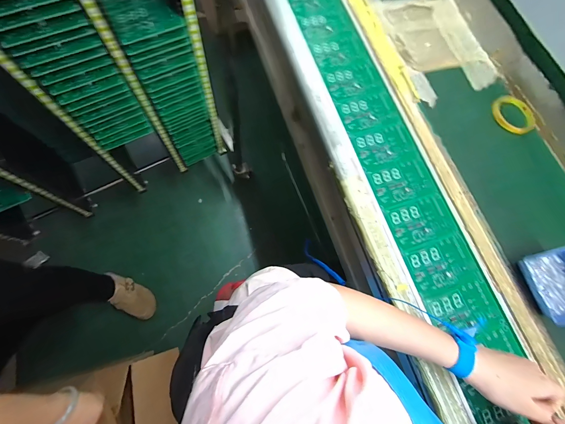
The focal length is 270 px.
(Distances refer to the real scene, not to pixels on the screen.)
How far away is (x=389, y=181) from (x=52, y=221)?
1135 millimetres

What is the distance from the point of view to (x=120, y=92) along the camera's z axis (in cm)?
56.7

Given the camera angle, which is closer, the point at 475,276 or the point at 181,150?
the point at 475,276

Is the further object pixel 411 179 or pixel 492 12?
pixel 492 12

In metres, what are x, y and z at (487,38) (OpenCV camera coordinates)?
(0.434, -0.367, 0.568)

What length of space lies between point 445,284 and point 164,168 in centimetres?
108.4

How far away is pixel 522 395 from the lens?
0.310 meters

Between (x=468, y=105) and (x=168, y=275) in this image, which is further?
(x=168, y=275)

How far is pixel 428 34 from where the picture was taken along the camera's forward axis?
58.8 centimetres

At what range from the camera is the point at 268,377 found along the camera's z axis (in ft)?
0.561

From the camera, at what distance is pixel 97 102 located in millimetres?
557

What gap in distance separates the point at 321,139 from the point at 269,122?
1.973 feet

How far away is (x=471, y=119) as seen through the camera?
0.563 m

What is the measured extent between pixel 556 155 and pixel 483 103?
6.63 inches

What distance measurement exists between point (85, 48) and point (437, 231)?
687 mm

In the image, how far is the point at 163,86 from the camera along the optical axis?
62.0 centimetres

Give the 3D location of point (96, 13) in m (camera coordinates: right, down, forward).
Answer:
(-0.299, -0.318, 0.431)

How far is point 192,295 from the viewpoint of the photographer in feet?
3.558

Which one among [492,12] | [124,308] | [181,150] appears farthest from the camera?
[124,308]

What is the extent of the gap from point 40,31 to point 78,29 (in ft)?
0.168

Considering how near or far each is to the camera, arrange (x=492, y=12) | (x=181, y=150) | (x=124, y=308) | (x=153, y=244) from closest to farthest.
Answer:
(x=492, y=12) < (x=181, y=150) < (x=124, y=308) < (x=153, y=244)

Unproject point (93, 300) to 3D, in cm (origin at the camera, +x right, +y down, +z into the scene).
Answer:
(-65.3, 30.8, 92.8)

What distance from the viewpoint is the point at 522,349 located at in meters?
0.406
